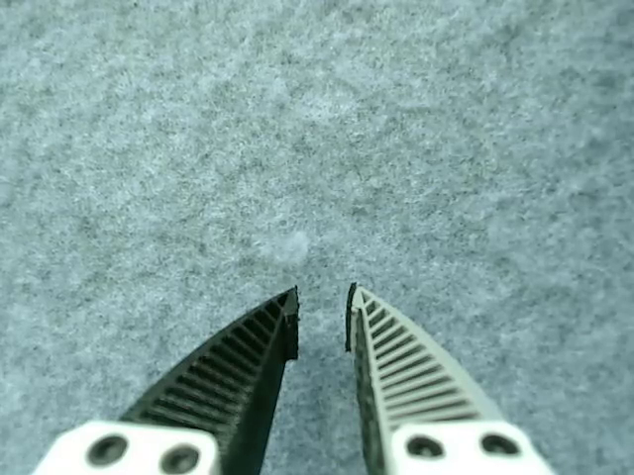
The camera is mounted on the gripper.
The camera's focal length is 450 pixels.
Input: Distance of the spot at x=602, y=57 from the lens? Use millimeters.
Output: 136 mm.
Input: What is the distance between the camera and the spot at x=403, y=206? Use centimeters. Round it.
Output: 14 cm.
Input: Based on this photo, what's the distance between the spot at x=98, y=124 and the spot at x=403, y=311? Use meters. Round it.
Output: 0.12 m.
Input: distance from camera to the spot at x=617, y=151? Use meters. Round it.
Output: 0.13 m.
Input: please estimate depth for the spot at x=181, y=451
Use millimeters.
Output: 68 mm.
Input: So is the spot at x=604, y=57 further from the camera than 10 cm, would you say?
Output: Yes.
